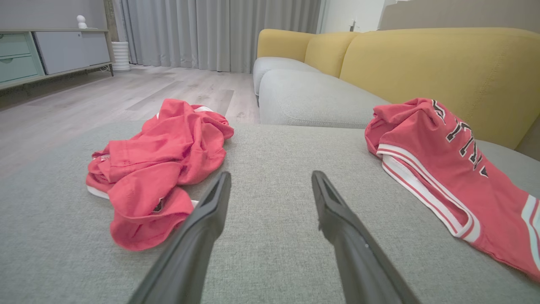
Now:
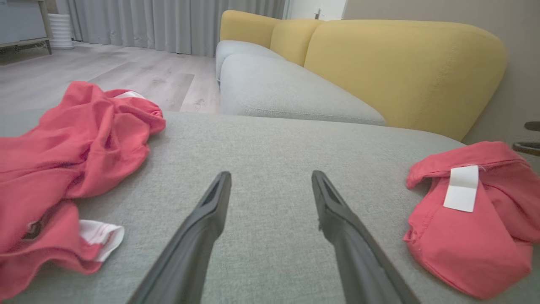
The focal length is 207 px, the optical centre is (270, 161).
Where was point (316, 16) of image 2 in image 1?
[351, 28]
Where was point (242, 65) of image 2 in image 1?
[281, 80]
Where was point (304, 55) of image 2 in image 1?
[340, 67]
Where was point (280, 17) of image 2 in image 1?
[314, 31]
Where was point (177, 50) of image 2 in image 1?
[217, 68]
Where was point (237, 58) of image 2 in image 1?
[275, 73]
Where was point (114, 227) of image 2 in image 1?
hidden
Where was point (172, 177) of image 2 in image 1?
[245, 173]
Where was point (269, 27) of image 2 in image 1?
[304, 42]
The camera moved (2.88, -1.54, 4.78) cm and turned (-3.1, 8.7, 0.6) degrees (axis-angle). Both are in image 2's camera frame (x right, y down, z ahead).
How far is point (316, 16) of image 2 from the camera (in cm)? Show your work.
Same point in image 1: (351, 28)
Lens distortion: small
Corrected for the turn = (351, 28) rotated by (3.1, -8.7, -0.6) degrees = (317, 18)
Parallax in y = 18 - 16 = 2 px, too small to triangulate
Estimated depth ~ 209.6 cm
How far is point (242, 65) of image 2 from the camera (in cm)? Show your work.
Same point in image 1: (281, 80)
Lens distortion: small
Corrected for the turn = (281, 80) rotated by (3.1, -8.7, -0.6) degrees = (248, 66)
Parallax in x = 248 - 242 = 6 px, too small to triangulate
Estimated depth ~ 102.8 cm
